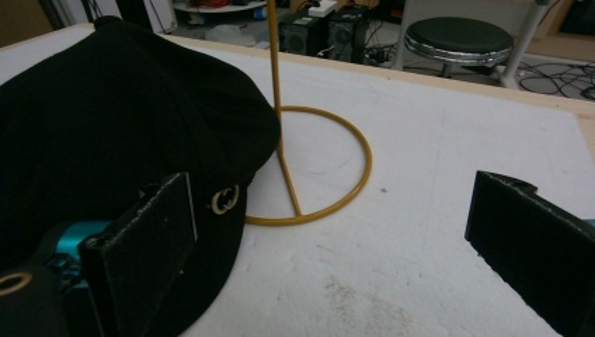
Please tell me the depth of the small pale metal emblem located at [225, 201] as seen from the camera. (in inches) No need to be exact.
7 in
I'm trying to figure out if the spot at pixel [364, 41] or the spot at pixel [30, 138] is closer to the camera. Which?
the spot at pixel [30, 138]
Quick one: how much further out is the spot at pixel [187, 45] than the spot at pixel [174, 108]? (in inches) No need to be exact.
13 in
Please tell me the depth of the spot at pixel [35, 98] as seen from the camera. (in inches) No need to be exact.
6 in
